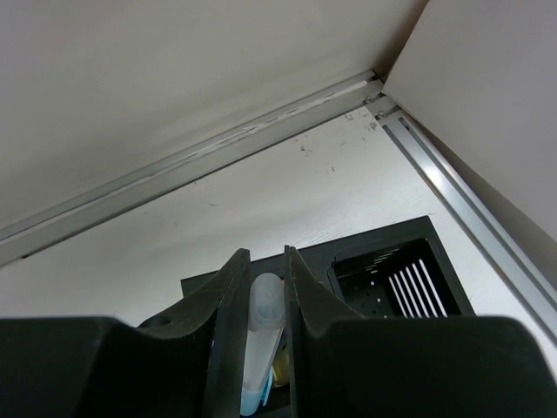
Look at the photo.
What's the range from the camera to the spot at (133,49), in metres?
0.261 metres
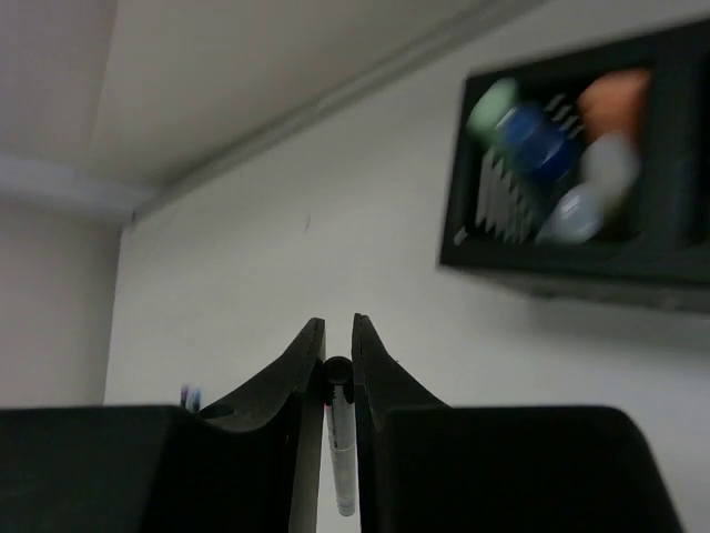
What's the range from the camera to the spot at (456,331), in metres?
0.351 metres
